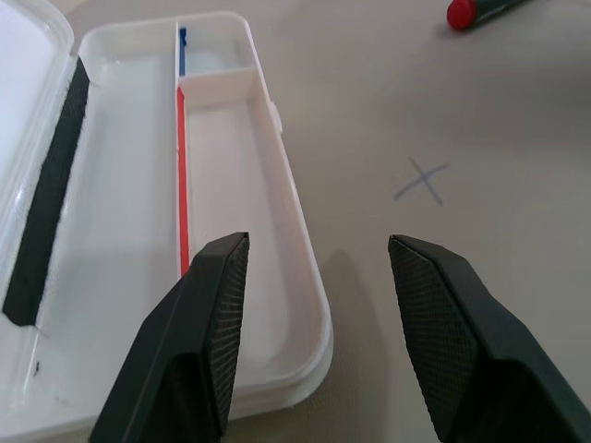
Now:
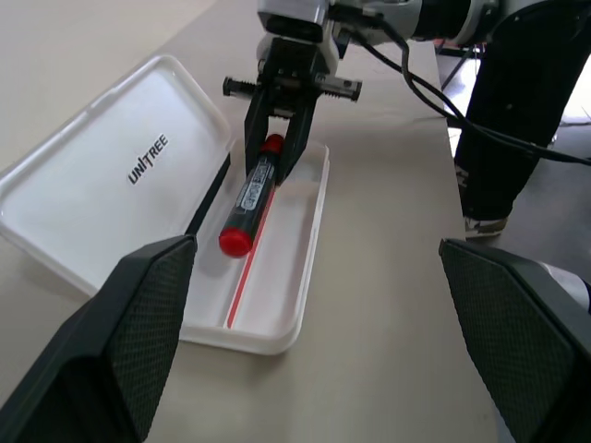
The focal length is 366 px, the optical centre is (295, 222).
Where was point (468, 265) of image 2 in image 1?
on the gripper
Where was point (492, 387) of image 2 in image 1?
on the gripper
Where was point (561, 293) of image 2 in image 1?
on the gripper
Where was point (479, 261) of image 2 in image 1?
on the gripper
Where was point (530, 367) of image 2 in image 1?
on the gripper
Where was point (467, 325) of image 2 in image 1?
on the gripper
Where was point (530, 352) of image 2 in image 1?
on the gripper
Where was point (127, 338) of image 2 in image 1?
on the gripper
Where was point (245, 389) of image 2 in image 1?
out of view
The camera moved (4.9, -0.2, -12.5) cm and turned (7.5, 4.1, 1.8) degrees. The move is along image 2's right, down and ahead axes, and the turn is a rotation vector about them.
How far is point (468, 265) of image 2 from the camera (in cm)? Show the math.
Match in image 1: it moves with the camera, so can't triangulate
Depth: about 8.9 cm
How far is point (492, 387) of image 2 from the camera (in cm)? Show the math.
Match in image 1: it moves with the camera, so can't triangulate
Depth: about 7.7 cm
